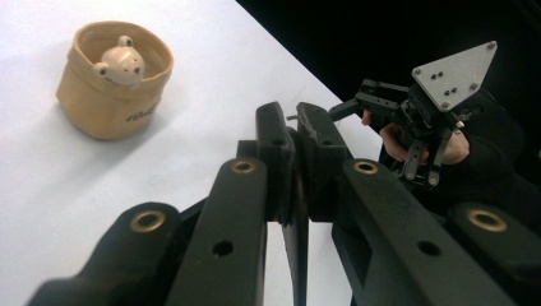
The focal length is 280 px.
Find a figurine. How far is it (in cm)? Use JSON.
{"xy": [120, 66], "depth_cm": 19.1}
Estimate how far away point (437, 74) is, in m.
0.268
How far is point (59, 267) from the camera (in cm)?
19.3
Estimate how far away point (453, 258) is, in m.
0.049
